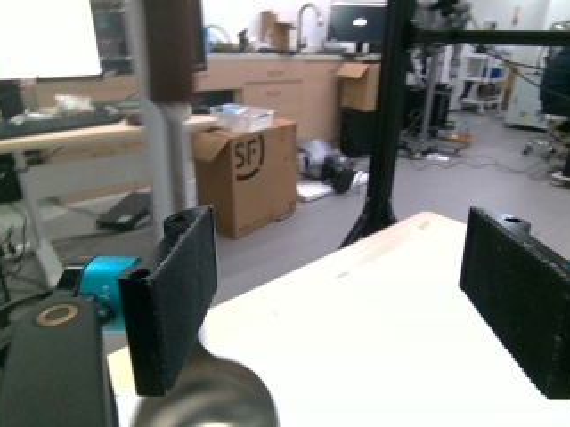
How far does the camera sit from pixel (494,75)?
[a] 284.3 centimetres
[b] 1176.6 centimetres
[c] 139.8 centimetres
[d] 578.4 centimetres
[d]

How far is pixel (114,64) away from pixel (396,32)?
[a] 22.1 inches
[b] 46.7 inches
[b]

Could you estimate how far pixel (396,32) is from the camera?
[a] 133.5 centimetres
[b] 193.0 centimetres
[a]

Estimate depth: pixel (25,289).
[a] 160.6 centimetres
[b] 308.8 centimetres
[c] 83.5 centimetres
[a]

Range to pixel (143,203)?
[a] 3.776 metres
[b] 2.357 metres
[b]

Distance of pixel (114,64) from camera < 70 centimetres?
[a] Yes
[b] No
[b]

